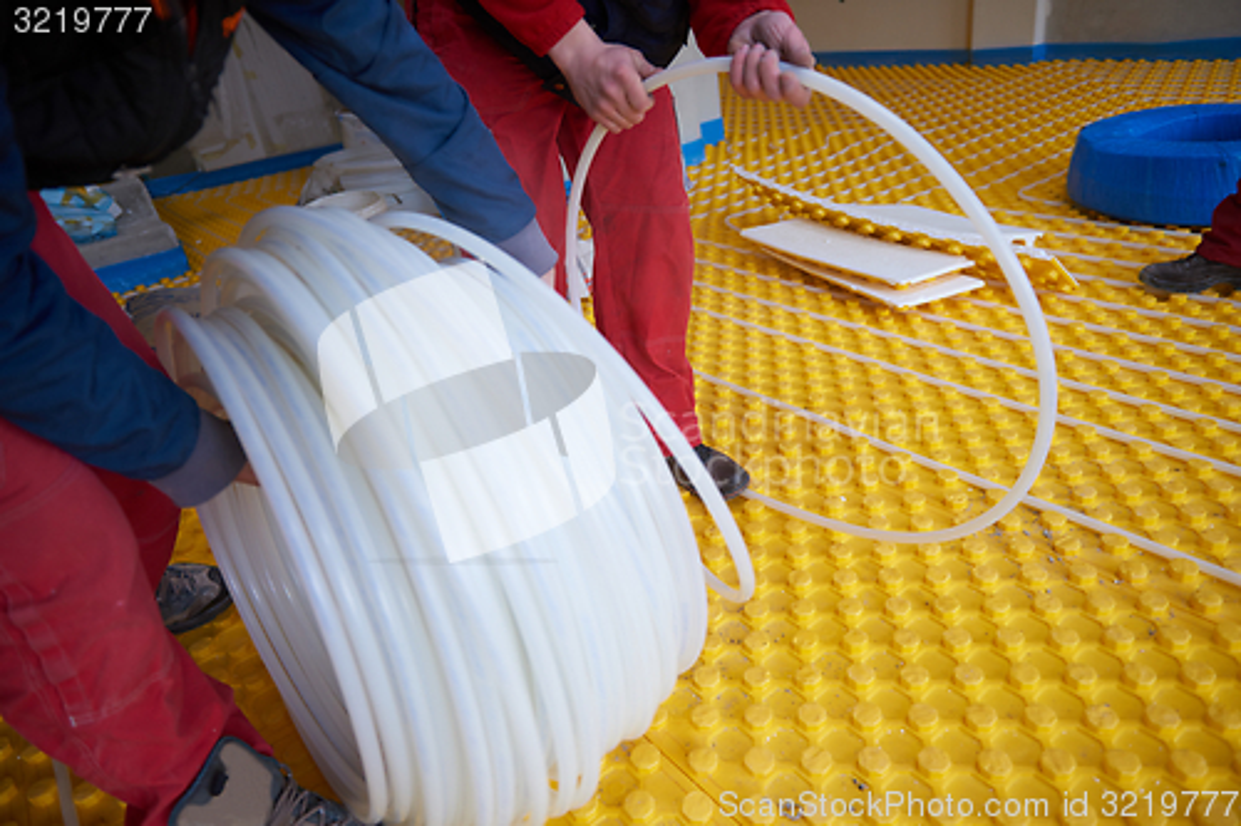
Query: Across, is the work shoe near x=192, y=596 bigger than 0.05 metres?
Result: yes
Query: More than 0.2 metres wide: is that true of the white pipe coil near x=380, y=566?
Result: yes
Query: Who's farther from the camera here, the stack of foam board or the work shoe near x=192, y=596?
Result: the stack of foam board
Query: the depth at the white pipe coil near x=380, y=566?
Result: 0.85 metres
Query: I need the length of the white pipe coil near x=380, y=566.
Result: 0.65 metres
